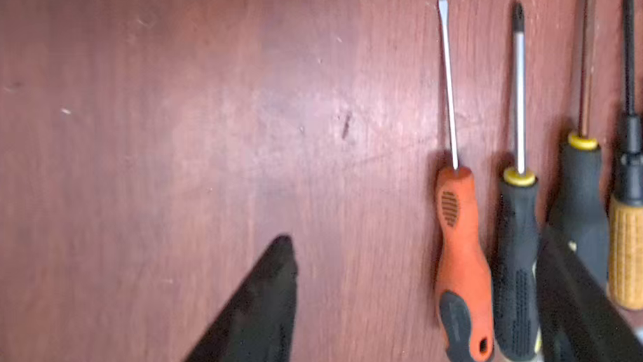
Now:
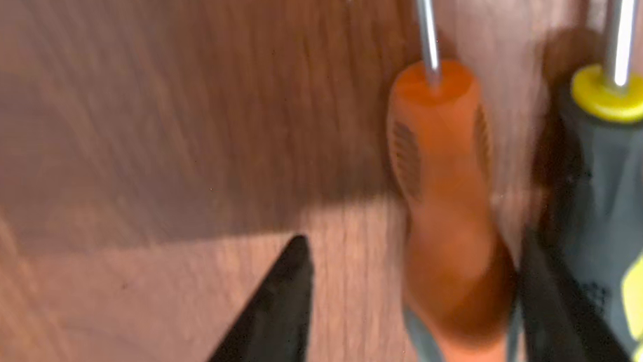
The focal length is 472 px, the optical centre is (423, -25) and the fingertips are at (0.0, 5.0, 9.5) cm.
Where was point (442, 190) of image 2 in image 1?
[466, 221]
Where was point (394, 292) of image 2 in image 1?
[425, 306]
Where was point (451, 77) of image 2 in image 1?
[460, 171]
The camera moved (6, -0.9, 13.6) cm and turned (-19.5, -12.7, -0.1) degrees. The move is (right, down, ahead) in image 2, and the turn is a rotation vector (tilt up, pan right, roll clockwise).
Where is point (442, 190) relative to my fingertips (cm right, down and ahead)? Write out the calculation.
Match in image 1: (466, 221)
Lens distortion: small, but non-square pixels can throw off triangulation
Depth ≈ 8.2 cm
Right of the camera ≈ 0.3 cm
Down from the camera ≈ 3.5 cm
Offset = (right, down, depth) - fingertips = (0.3, 3.5, 8.2) - (0.0, 5.0, 9.5) = (0.3, -1.5, -1.3) cm
Between the fingers? no
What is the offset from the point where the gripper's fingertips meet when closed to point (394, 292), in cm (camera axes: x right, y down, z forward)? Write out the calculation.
Match in image 1: (425, 306)
Lens distortion: small
Corrected for the turn = (425, 306) rotated by (19.5, 12.7, 0.1) degrees = (524, 111)
Parallax in y = 111 - 292 = -181 px
Pixels from centre = 111 - (-25) = 136 px
Depth = (focal length · move down - pixels from centre · move ahead) / parallax = (472 · (-0.9) - 136 · 13.6) / (-181) = (-424.8 - 1849.6) / (-181) = -2274.4 / (-181) = 12.6 cm
Right of the camera ≈ -0.8 cm
Down from the camera ≈ 7.9 cm
Offset = (right, down, depth) - fingertips = (-0.8, 7.9, 12.6) - (0.0, 5.0, 9.5) = (-0.8, 2.9, 3.1) cm
Between the fingers? no
